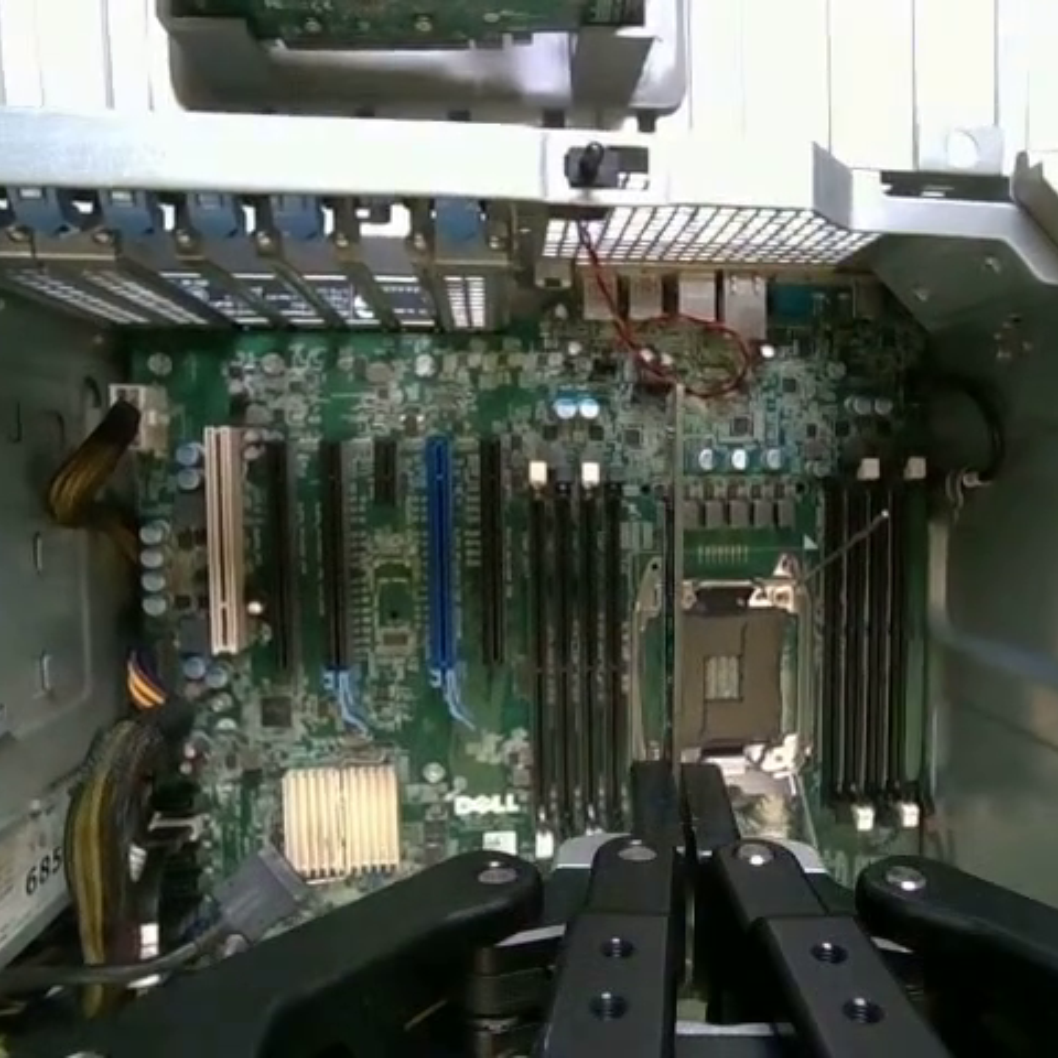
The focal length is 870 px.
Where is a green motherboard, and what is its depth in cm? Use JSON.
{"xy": [525, 571], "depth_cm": 35.5}
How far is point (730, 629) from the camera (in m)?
0.37
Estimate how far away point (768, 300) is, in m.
0.36
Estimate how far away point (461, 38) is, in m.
0.33
